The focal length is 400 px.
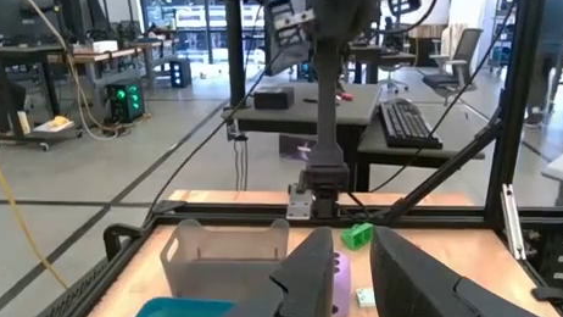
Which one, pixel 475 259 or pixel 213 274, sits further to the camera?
pixel 475 259

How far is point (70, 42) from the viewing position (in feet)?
14.088

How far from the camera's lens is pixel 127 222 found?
2.613 m

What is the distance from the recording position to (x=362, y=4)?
41.9 centimetres

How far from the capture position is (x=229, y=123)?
1279mm

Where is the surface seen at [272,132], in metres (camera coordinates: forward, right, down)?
(1.198, -0.025, -0.078)

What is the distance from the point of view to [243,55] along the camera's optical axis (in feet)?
4.076

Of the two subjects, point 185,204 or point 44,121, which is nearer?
point 185,204

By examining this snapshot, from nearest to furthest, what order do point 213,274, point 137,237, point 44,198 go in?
1. point 213,274
2. point 137,237
3. point 44,198

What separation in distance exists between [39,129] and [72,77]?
0.666m

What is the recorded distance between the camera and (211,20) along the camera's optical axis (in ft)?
17.808

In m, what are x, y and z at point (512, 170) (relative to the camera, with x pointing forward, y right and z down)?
(0.748, 0.460, 0.023)

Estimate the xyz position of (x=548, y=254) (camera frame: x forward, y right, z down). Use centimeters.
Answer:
(78.4, 56.8, 20.3)

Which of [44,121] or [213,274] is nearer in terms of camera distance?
[213,274]

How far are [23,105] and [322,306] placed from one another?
4.805 metres

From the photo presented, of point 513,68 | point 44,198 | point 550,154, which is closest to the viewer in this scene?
point 513,68

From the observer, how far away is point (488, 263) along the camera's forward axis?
0.684m

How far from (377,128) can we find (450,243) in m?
0.557

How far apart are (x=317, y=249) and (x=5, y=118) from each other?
15.724ft

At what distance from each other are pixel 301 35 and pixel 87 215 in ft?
8.730

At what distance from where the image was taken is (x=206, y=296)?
24.35 inches

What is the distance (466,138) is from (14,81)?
449.2cm

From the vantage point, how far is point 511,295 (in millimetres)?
603
